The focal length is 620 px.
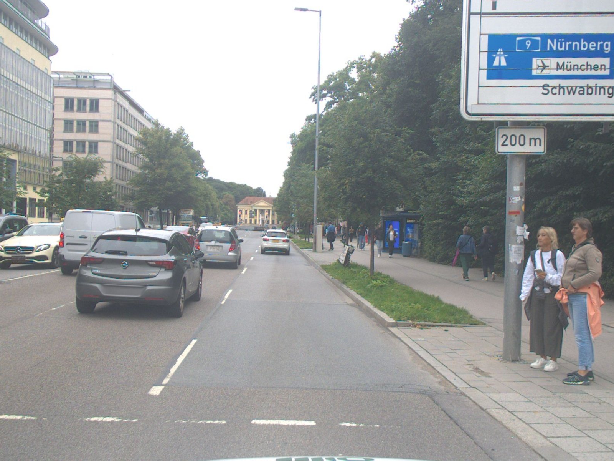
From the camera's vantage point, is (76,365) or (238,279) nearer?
(76,365)

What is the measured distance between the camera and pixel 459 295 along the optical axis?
14.9m

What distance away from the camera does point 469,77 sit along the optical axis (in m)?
7.67

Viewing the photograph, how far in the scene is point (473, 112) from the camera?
25.2 ft

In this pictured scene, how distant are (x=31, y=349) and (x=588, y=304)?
6414 millimetres

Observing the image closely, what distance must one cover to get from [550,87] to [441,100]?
24.0m

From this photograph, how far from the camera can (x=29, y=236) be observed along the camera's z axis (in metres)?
20.5

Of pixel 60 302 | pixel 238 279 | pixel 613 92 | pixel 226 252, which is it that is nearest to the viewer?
pixel 613 92

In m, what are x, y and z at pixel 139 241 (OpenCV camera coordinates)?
(-2.63, 0.17, 9.67)

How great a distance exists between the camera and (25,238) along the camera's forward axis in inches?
790

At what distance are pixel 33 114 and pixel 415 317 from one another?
62.4 metres

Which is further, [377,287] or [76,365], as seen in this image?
[377,287]

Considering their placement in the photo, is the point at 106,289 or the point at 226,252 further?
the point at 226,252

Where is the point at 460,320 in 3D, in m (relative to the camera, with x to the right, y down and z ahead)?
(2.63, 1.48, 10.71)

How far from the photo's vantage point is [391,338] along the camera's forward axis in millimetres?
9374

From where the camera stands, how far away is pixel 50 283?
1498 cm

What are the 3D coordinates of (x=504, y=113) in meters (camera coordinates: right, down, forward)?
(2.42, -1.36, 7.64)

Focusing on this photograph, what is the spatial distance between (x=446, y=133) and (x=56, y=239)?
1844 centimetres

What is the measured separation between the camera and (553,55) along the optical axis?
298 inches

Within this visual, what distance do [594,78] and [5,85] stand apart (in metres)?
59.5

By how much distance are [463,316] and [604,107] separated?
4467mm

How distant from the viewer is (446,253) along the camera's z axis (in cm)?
2911

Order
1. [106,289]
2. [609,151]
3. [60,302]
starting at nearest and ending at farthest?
[106,289] < [60,302] < [609,151]
